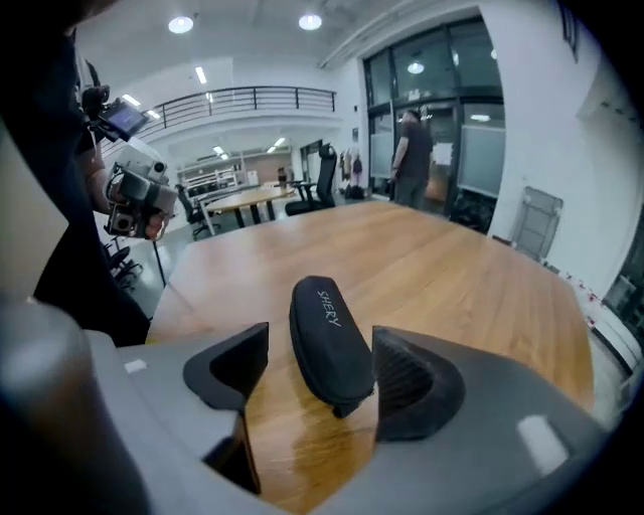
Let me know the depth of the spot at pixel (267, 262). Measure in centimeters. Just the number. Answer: 36.2
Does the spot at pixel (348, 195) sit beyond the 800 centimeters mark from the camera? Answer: no
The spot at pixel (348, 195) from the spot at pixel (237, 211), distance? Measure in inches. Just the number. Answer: 122.8
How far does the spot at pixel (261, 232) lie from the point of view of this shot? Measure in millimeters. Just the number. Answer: 530
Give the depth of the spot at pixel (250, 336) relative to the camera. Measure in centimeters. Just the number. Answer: 6.8
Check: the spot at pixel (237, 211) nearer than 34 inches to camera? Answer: no
